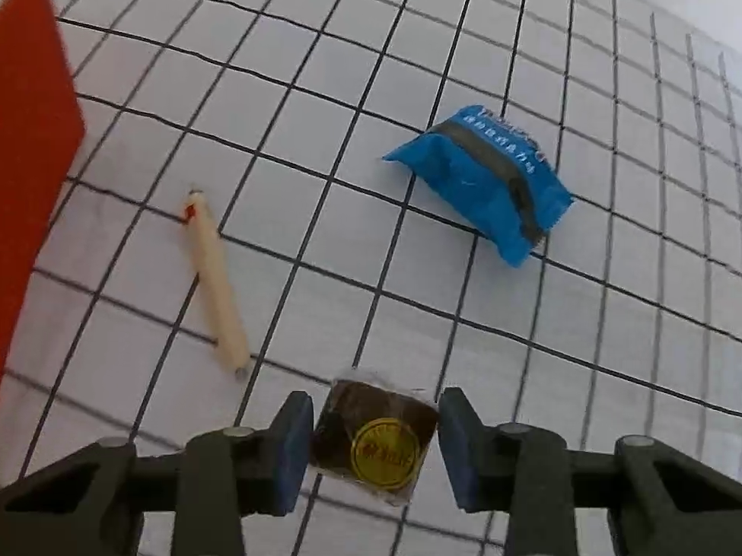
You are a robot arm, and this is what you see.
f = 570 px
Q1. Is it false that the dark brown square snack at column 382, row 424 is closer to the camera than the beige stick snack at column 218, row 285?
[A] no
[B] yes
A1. A

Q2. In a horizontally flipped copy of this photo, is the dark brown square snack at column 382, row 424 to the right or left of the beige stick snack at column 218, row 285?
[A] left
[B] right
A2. A

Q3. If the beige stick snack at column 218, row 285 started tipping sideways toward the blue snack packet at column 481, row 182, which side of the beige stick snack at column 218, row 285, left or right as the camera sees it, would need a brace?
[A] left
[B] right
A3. B

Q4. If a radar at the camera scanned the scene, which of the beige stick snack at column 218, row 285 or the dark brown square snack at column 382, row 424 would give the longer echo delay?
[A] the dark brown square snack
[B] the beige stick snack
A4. B

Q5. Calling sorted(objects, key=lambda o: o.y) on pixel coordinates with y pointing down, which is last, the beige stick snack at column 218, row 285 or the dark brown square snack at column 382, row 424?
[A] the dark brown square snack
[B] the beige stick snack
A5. A

